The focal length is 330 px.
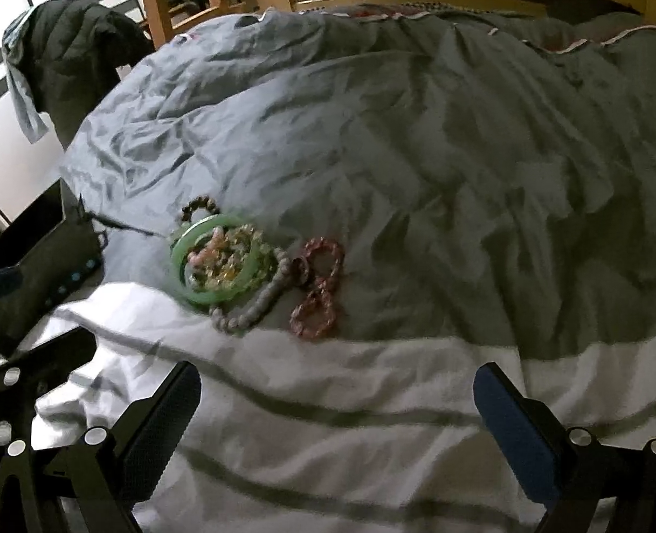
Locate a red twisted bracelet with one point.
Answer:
(319, 299)

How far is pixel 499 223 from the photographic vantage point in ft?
0.63

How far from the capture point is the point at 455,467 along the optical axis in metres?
0.12

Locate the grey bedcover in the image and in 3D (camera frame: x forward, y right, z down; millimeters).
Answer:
(445, 142), at (251, 97, -103)

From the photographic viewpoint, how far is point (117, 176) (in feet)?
1.16

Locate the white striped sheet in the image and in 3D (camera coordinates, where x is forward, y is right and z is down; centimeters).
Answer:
(338, 464), at (14.2, 0.4, 9.7)

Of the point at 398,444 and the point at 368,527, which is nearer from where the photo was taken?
the point at 368,527

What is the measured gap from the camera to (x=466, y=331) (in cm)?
17.1

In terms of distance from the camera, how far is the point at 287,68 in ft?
1.18

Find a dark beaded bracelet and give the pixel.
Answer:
(201, 203)

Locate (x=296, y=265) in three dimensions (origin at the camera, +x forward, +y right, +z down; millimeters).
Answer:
(220, -21, -1)

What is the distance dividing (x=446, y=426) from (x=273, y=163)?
0.24 metres

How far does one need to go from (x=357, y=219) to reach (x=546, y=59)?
36.4 cm

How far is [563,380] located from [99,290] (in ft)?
1.14

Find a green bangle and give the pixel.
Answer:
[189,293]

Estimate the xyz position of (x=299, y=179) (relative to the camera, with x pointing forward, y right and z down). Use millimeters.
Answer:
(262, -23, -70)

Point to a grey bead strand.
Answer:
(257, 305)

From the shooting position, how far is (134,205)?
0.32m

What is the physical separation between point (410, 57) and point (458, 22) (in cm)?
20.6

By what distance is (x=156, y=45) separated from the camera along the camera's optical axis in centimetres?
57.1

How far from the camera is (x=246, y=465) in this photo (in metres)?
0.14

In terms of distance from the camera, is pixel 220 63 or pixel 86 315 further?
pixel 220 63

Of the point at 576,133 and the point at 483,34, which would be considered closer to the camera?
the point at 576,133
